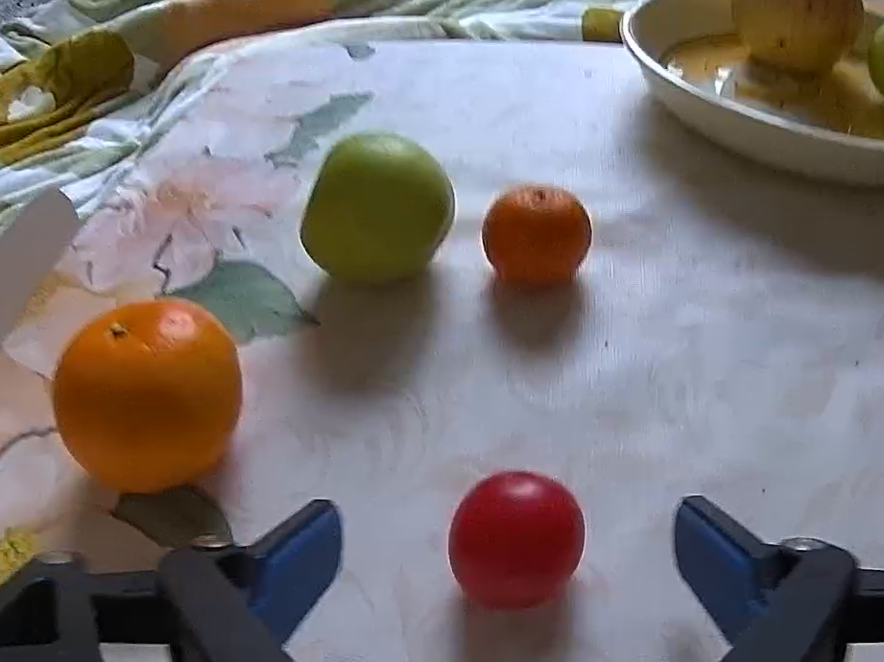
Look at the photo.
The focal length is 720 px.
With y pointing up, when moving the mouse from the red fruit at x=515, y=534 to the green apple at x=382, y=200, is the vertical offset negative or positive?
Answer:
positive
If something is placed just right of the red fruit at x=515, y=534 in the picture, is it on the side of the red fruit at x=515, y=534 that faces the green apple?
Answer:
no
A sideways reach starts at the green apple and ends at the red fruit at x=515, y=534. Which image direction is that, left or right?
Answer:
right
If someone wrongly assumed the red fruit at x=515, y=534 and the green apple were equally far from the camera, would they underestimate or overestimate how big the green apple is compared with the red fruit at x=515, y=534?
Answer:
underestimate
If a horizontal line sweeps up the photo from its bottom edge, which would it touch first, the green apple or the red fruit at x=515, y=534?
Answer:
the red fruit
